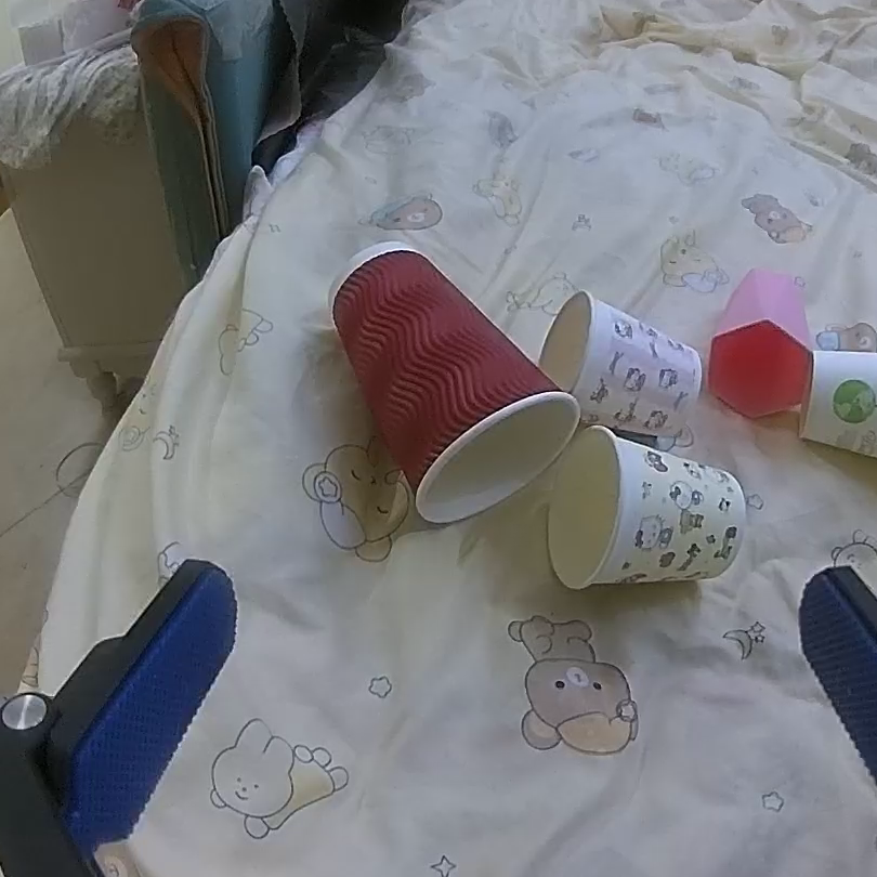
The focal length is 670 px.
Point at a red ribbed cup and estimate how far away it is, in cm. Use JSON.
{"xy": [466, 414], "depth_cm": 27.3}
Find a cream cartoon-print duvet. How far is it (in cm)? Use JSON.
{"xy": [376, 854], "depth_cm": 19.0}
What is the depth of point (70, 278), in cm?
79.1
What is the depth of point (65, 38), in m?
0.647
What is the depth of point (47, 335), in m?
1.123
